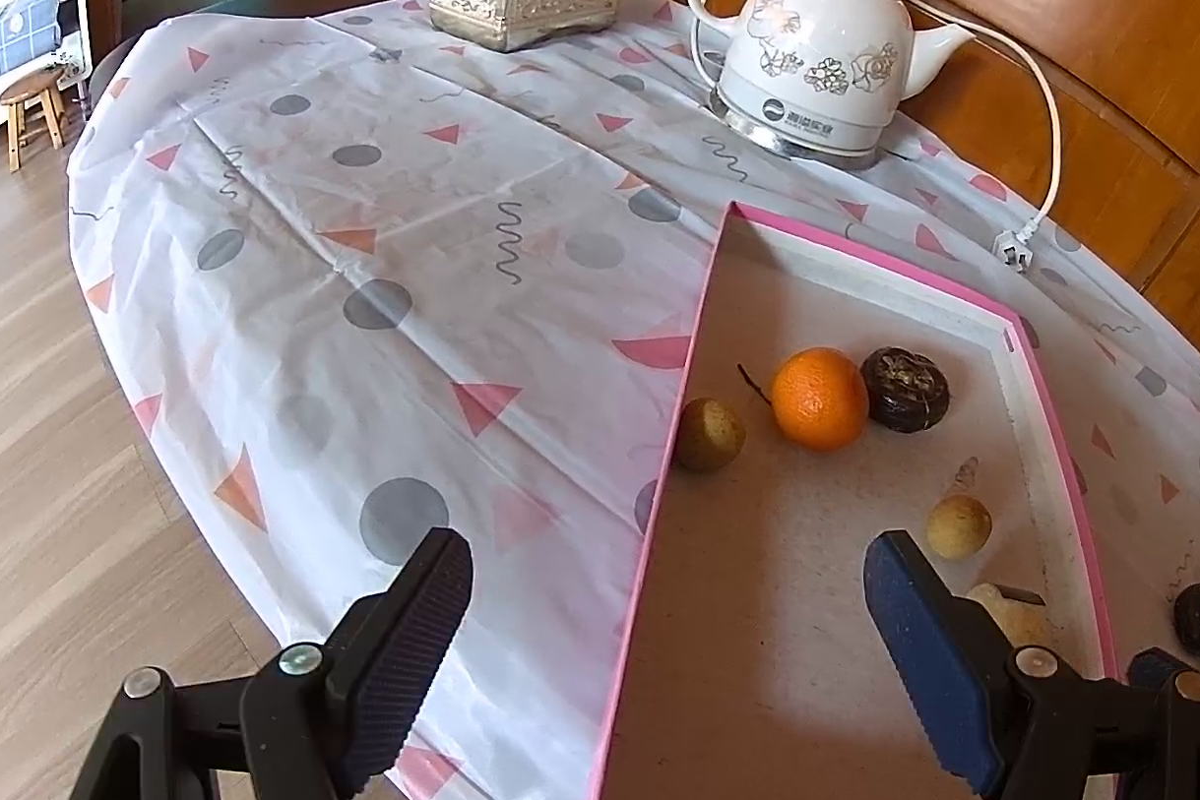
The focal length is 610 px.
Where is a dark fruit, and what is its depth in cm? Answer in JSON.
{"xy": [909, 393], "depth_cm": 24.8}
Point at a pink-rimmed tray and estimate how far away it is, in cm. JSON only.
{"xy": [767, 762], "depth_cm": 15.2}
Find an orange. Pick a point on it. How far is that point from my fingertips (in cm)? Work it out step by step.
Where the fingertips would meet: pixel (665, 528), depth ≈ 13.1 cm
Orange: pixel (816, 393), depth ≈ 21.8 cm
Ahead = object depth − fingertip depth = 21.8 − 13.1 = 8.7 cm
Right of the fingertips ≈ 5.5 cm
Down from the fingertips ≈ -2.7 cm
Straight-line distance = √(ahead² + right² + down²) = √(8.7² + 5.5² + (-2.7)²) = 10.6 cm
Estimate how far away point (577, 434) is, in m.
0.22
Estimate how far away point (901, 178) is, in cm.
47.7
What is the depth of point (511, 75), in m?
0.43
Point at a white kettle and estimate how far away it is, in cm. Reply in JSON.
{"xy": [827, 51], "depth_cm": 38.6}
